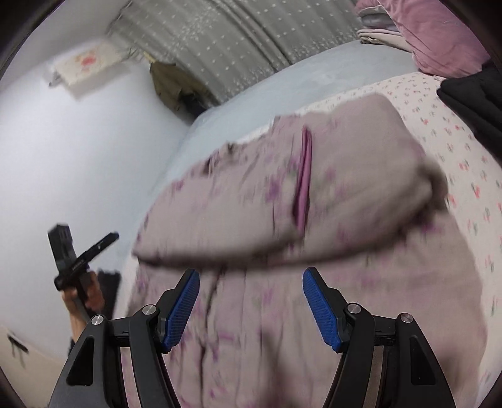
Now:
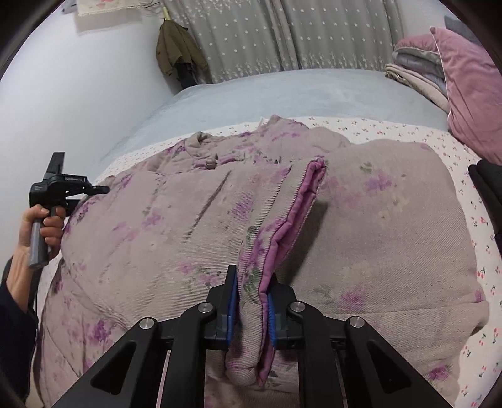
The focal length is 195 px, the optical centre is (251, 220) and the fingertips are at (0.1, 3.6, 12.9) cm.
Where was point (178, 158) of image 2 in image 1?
[218, 168]
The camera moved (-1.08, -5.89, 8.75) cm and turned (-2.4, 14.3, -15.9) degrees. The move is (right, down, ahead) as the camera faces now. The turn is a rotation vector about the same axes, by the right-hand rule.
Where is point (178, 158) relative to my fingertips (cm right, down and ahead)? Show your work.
Same point in image 1: (218, 168)
Lens distortion: too large to triangulate
Depth ≈ 29.1 cm
Right of the camera ≈ -11.9 cm
Down from the camera ≈ -10.1 cm
Offset = (right, down, depth) − fingertips = (-11.9, -10.1, 29.1) − (0.1, 3.6, 12.9) = (-12.0, -13.7, 16.2) cm
Between the fingers? no
